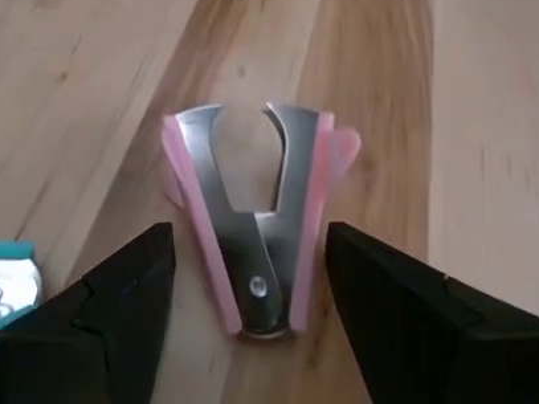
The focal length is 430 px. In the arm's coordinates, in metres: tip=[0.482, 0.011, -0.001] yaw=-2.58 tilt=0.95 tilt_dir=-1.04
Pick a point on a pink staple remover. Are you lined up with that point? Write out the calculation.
Pink staple remover: pixel (257, 244)
Spot straight below the gripper: (257, 238)
Offset right in the image: about -0.001 m
Offset up in the image: about -0.005 m
Image right, in the arm's axes = (cos(yaw), sin(yaw)) = (cos(-2.58), sin(-2.58)) = (-0.846, -0.533)
Image up, in the arm's axes = (-sin(yaw), cos(yaw)) = (0.533, -0.846)
Move = offset right * image right + offset up * image up = -0.001 * (-0.846, -0.533) + (-0.005) * (0.533, -0.846) = (-0.002, 0.005) m
New position = tip + move = (0.482, 0.011) + (-0.002, 0.005) = (0.480, 0.016) m
Distance to move = sqrt((-0.002)^2 + 0.005^2) = 0.005 m
Lined up (within 0.02 m)? 0.005 < 0.02, so yes
